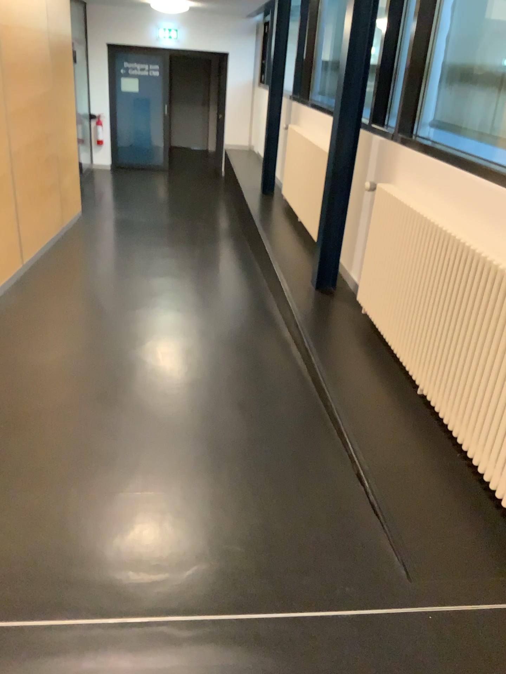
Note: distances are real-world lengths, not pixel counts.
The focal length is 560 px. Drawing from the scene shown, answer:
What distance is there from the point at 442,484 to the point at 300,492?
560 millimetres

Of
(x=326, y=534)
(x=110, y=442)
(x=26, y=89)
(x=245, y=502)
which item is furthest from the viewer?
(x=26, y=89)

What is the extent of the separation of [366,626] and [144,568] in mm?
685

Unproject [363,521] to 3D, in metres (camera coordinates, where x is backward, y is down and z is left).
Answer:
(-2.02, 0.69, -0.40)

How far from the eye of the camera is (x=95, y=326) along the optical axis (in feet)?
12.0

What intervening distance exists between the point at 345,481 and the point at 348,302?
185 cm

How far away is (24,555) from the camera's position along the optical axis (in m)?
1.78

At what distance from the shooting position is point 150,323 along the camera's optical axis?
12.4 feet

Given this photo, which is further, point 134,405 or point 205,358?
point 205,358

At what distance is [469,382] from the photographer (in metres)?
2.22

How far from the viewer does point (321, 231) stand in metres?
3.99

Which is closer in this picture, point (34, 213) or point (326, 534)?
point (326, 534)

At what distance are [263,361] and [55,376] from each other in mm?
1163

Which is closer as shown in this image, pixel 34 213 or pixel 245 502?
pixel 245 502

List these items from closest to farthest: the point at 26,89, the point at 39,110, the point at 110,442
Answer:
1. the point at 110,442
2. the point at 26,89
3. the point at 39,110

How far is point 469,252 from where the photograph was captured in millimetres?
2225

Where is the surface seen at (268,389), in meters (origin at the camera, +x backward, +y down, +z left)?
(-2.99, 0.32, -0.09)

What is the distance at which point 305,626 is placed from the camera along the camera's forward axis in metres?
1.61

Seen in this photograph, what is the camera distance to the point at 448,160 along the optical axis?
8.95 ft

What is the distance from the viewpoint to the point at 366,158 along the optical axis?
12.8 ft

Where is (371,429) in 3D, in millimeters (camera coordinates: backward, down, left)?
(-2525, 445, -535)

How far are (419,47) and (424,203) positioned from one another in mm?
1284

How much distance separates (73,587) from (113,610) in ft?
0.51
